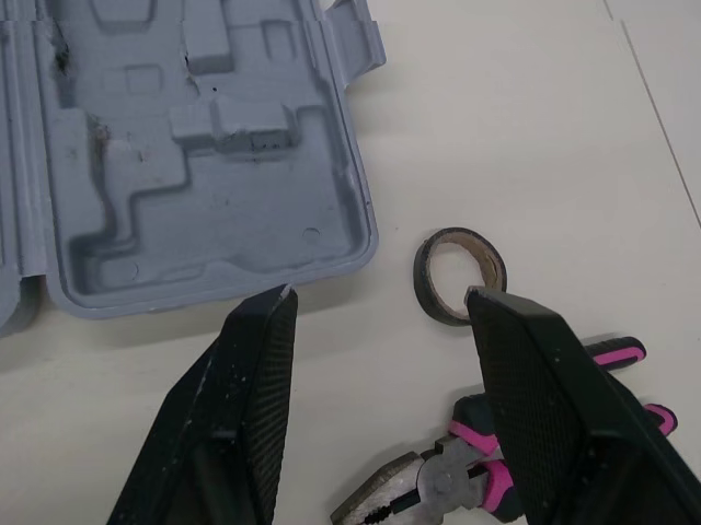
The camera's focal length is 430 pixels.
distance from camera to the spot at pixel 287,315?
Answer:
3.7 inches
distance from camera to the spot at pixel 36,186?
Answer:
5.9 inches
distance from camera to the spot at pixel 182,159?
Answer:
6.8 inches
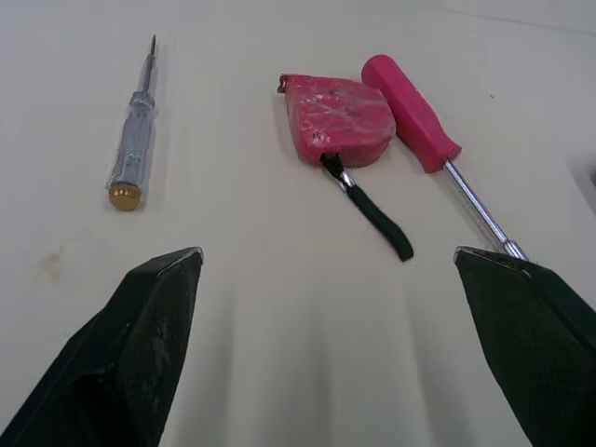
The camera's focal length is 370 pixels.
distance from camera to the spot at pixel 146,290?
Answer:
2.7 inches
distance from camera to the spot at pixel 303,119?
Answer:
7.5 inches
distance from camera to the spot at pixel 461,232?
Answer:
7.3 inches
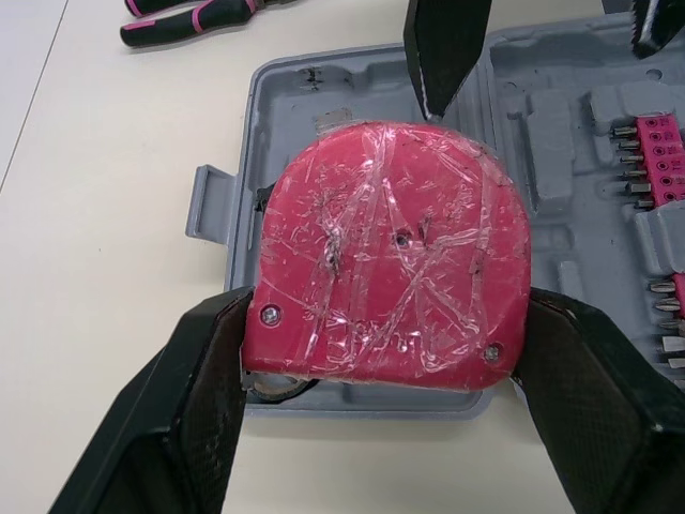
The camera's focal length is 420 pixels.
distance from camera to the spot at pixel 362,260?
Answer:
3.5 inches
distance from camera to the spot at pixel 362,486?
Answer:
7.0 inches
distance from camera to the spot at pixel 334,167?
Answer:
3.6 inches
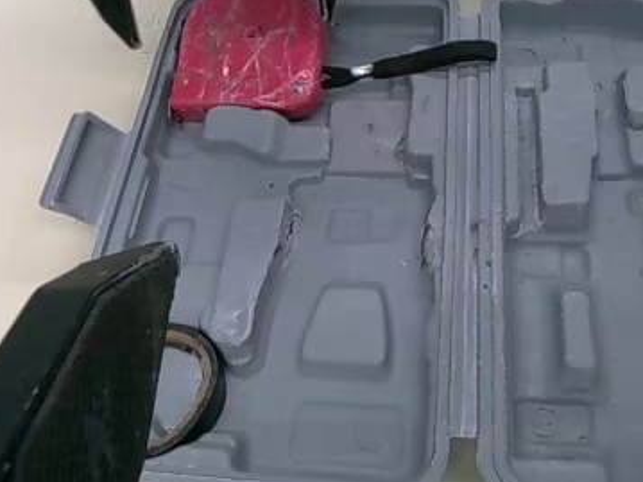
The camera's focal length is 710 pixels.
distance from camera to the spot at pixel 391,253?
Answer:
9.4 inches
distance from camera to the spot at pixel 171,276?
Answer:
3.9 inches
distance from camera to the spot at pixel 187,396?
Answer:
8.8 inches
